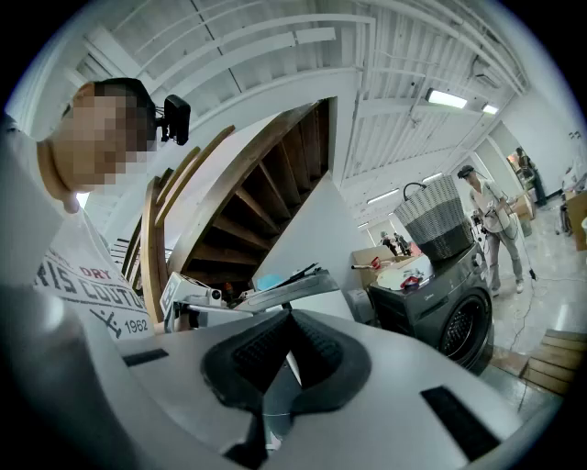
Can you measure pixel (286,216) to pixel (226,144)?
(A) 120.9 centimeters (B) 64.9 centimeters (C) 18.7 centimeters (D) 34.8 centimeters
A

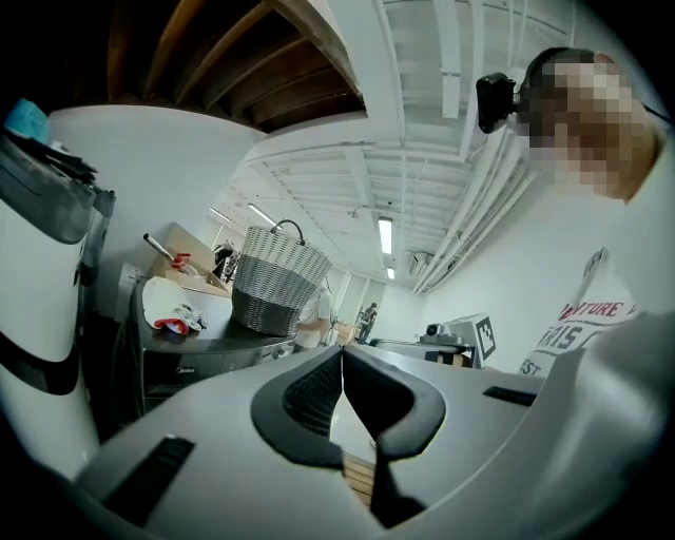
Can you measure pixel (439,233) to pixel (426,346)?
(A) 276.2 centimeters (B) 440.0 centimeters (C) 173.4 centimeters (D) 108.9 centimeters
A

